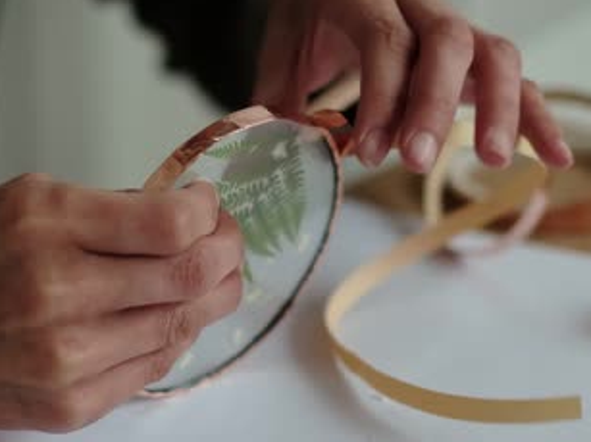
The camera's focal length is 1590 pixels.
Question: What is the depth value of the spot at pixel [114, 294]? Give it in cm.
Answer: 48.2

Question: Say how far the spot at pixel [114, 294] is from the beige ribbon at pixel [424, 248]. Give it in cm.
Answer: 16.9

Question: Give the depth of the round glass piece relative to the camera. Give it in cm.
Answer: 53.8

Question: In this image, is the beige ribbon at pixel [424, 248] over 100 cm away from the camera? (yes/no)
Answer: No.

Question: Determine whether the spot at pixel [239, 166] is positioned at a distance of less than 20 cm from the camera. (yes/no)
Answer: No.

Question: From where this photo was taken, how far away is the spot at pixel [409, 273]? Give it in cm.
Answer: 60.1

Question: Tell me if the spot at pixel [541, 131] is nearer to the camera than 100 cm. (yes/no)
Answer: Yes.

